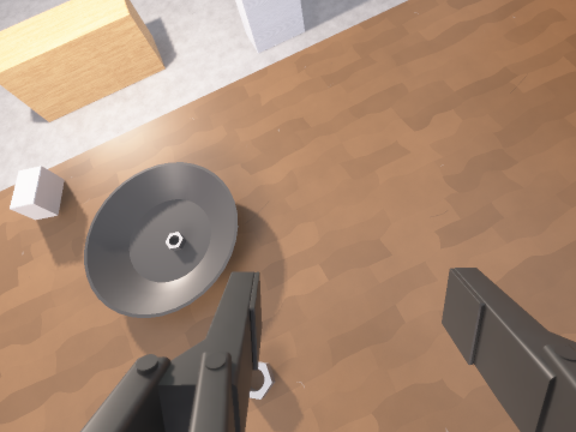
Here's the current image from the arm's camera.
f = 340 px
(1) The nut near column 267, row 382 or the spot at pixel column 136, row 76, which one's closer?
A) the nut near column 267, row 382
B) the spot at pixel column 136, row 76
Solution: A
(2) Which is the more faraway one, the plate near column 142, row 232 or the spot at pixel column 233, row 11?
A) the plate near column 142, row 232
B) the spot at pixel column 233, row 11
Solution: B
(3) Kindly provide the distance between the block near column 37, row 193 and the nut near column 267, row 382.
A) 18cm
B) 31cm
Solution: B
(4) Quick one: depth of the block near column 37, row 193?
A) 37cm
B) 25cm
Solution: A
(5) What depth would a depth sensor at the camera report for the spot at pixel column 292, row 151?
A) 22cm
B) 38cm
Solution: B
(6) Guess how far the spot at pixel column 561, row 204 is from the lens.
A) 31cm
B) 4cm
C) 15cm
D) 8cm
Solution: A
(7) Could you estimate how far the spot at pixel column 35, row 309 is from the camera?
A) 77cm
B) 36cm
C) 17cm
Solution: B
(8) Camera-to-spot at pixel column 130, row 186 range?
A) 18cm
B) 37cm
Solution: B
